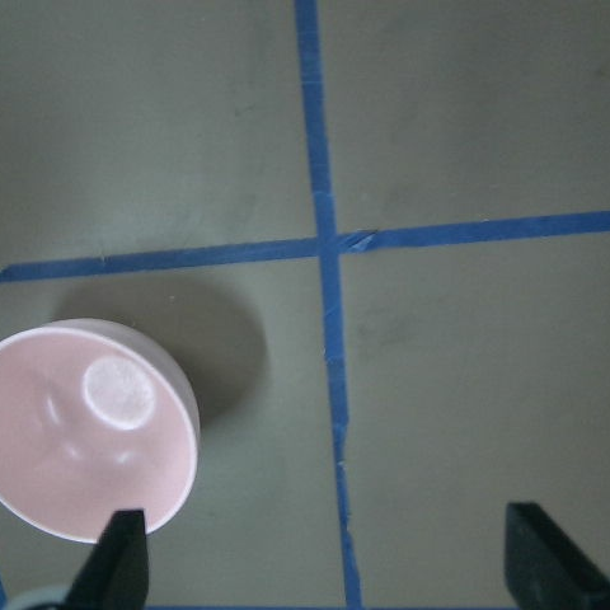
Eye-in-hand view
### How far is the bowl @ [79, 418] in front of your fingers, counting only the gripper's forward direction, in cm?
18.0cm

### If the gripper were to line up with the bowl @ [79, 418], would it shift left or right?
Left

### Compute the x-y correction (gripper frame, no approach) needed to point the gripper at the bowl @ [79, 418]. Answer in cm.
Left 13.0cm, down 2.6cm

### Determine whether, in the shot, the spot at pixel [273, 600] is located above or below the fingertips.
Below

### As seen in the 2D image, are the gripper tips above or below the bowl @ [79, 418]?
Below

